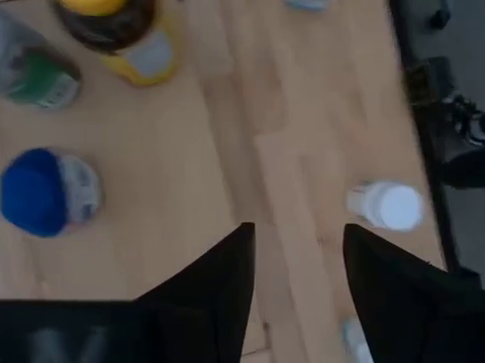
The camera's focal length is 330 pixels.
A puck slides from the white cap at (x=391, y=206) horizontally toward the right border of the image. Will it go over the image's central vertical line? No
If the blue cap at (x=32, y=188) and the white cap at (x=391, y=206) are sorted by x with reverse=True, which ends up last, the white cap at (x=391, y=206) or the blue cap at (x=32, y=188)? The blue cap
